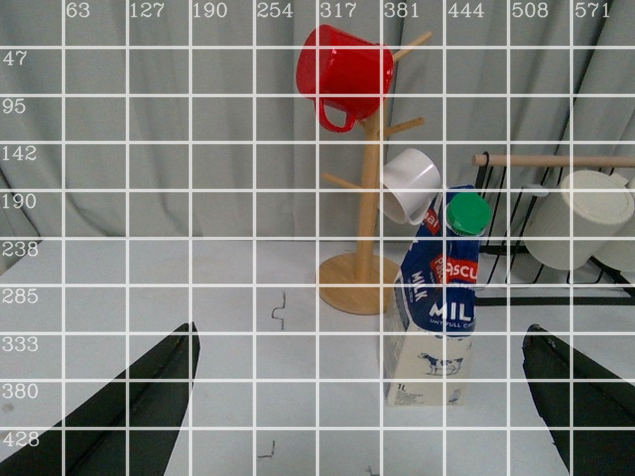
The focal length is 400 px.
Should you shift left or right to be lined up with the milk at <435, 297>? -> Right.
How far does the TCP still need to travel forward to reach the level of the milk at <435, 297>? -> About 16.3cm.
